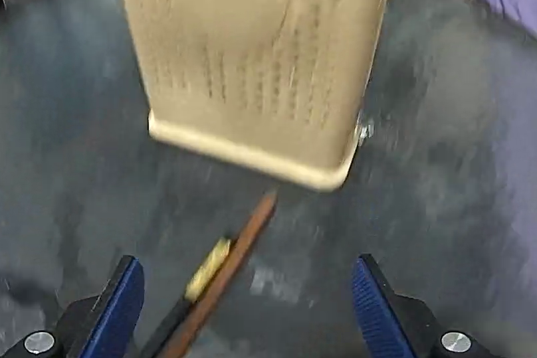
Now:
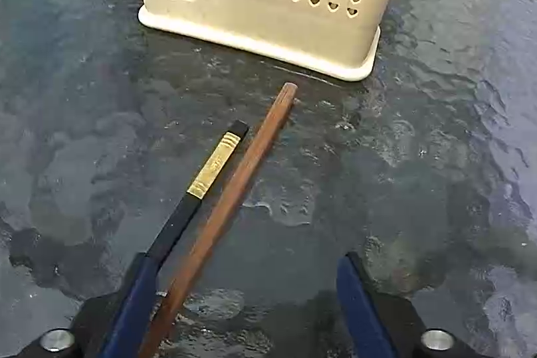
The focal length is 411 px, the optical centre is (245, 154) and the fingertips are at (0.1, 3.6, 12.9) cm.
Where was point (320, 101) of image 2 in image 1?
[301, 203]
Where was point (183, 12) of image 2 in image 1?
[183, 122]
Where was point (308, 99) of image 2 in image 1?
[289, 203]
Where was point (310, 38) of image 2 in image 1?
[290, 148]
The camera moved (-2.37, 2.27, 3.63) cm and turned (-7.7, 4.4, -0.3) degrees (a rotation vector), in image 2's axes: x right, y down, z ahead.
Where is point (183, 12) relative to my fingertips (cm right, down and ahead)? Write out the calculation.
Match in image 1: (183, 122)
Lens distortion: too large to triangulate
Depth ≈ 21.0 cm
Right of the camera ≈ -3.4 cm
Down from the camera ≈ -7.7 cm
Offset = (right, down, depth) - fingertips = (-3.4, -7.7, 21.0) - (0.1, 3.6, 12.9) = (-3.5, -11.3, 8.1) cm
Between the fingers? no
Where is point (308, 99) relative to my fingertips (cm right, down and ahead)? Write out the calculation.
Match in image 1: (289, 203)
Lens distortion: small
With the camera's turn undone = (289, 203) rotated by (7.7, -4.4, 0.3) degrees = (257, 148)
Disparity in x = 257 - 308 = -51 px
Pixels from centre = 257 - 245 = 12 px
Depth = (focal length · move right - pixels from centre · move ahead) / disparity = (411 · (-2.37) - 12 · 3.63) / (-51) = (-974.07 - 43.56) / (-51) = -1017.63 / (-51) = 20.0 cm
Right of the camera = (x - centre x) · depth / focal length = (308 - 245) · 20.0 / 411 = 3.1 cm
Down from the camera = (y - centre y) · depth / focal length = (99 - 154) · 20.0 / 411 = -2.7 cm
Offset = (right, down, depth) - fingertips = (3.1, -2.7, 20.0) - (0.1, 3.6, 12.9) = (3.0, -6.3, 7.1) cm
Between the fingers? no
